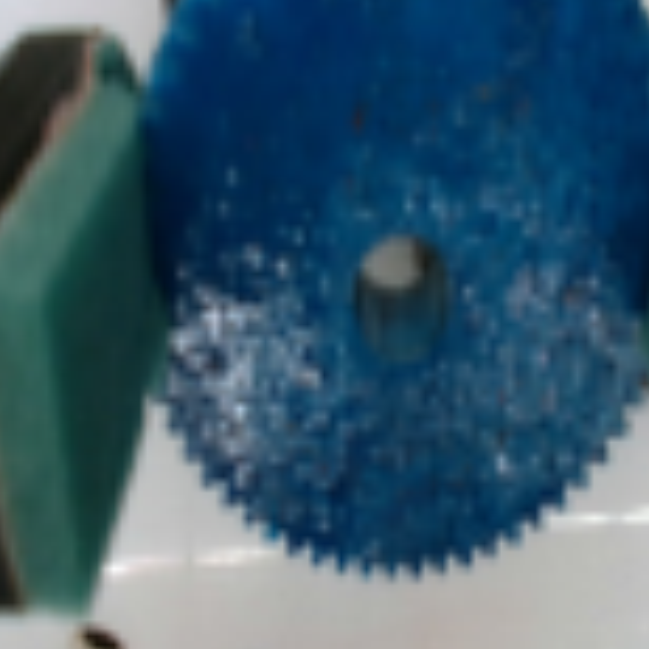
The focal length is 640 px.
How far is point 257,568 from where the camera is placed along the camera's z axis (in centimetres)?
34.8

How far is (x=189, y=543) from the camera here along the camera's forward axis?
34.4 cm

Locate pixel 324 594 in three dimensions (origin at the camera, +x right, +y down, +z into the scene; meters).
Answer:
(0.000, 0.156, 0.350)

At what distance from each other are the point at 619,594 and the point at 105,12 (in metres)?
0.447

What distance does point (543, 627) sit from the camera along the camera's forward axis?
1.175 ft

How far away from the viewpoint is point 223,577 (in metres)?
0.350

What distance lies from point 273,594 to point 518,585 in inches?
5.63

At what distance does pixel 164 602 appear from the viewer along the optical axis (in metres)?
0.356

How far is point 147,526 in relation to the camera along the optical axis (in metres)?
0.340

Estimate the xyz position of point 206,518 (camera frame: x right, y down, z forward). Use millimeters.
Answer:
(-65, 106, 339)

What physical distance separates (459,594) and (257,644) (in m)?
0.127

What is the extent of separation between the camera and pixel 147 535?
34.2 centimetres

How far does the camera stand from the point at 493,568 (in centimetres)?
34.4

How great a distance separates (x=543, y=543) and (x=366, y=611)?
4.32 inches

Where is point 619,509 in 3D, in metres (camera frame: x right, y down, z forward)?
(0.171, 0.108, 0.340)

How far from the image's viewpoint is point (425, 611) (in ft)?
1.148

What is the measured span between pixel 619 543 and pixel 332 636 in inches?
7.07

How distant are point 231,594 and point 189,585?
0.025 metres
